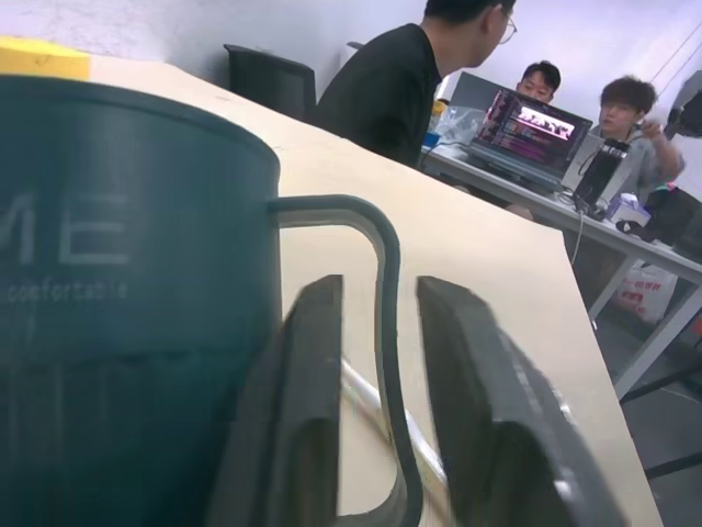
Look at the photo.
Input: How far away from the viewer does the thin handle at (386, 329) sit in centimetres? No need to be exact. Write numbers in words.
Output: ten centimetres
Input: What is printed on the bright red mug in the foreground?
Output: The mug in the foreground is not bright red but dark green, with pale lettering printed on it.
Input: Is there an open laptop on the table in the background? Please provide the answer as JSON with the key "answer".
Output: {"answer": "yes"}
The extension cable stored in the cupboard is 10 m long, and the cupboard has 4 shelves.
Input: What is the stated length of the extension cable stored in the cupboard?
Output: The stated length of the extension cable is 10 m.
Input: Depth estimate for the point at (181, 20), please. (Unit: centimetres) No need to be exact. Write numbers in words.
Output: eighty-six centimetres
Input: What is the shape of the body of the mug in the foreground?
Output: The body of the mug is roughly cylindrical.
